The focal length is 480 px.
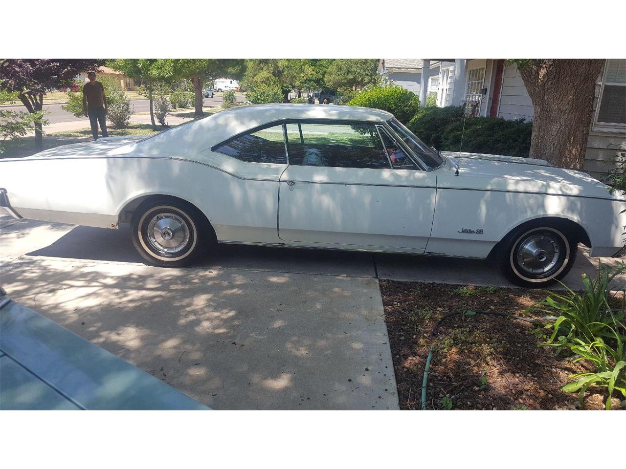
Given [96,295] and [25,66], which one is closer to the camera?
[96,295]

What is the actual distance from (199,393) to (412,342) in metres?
1.64

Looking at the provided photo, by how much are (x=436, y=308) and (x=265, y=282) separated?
1.64 metres

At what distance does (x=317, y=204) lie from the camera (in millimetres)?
4680

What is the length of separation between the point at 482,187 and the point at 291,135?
1.93m

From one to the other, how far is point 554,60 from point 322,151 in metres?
3.32

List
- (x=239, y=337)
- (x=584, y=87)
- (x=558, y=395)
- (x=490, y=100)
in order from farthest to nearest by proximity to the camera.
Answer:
(x=490, y=100)
(x=584, y=87)
(x=239, y=337)
(x=558, y=395)

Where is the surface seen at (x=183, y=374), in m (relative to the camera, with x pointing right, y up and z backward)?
(-0.88, -0.95, -3.27)

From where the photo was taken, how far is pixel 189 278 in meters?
4.81

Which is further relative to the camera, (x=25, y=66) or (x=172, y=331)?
(x=25, y=66)

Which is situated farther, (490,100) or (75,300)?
(490,100)

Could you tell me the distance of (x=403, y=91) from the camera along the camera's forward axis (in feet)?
61.9

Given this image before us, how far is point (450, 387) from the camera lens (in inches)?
126

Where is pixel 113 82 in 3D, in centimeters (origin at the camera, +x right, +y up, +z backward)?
(-704, 537, -1705)

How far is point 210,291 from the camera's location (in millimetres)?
4500

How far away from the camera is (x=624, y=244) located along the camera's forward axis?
442 centimetres

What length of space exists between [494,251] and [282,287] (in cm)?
214

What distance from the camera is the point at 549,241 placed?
473cm

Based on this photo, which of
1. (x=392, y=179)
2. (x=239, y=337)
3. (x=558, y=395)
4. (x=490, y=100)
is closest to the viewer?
(x=558, y=395)

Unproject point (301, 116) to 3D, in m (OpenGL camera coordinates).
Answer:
(-0.12, 1.19, -4.89)

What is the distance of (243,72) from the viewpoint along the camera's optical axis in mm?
31078

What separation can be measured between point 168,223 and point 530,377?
3543 mm

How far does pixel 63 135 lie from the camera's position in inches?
534
